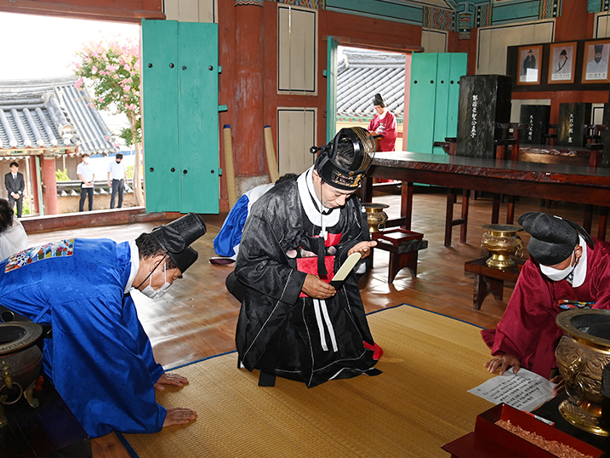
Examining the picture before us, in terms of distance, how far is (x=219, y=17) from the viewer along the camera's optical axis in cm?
714

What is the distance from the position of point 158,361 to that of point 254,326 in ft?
2.28

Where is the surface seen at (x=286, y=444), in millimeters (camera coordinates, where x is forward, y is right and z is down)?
(2291, -78, 899)

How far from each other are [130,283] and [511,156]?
4580 millimetres

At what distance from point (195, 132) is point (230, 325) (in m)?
3.95

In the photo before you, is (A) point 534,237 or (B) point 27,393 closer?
(B) point 27,393

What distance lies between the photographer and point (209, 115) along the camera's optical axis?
6998mm

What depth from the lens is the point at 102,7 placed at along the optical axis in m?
6.29

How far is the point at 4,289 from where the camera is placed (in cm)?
207

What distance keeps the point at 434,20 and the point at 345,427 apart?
8.62 m

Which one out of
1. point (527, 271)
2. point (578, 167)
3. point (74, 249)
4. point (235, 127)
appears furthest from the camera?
point (235, 127)

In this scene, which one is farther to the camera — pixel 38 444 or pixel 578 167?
pixel 578 167

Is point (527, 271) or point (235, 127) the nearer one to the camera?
point (527, 271)

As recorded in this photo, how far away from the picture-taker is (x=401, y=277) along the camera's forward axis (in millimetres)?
4835

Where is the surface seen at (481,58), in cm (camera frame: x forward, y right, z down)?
(986, 315, -305)

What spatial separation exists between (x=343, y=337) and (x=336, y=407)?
40cm

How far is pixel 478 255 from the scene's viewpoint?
18.3 ft

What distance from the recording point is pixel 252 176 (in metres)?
7.55

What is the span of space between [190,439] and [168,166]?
5111 mm

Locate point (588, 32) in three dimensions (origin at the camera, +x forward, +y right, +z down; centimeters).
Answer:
(868, 446, -309)

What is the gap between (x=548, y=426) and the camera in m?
1.64

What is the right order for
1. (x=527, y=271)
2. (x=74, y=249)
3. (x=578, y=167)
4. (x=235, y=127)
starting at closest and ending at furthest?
(x=74, y=249) < (x=527, y=271) < (x=578, y=167) < (x=235, y=127)

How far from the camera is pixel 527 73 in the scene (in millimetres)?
9227
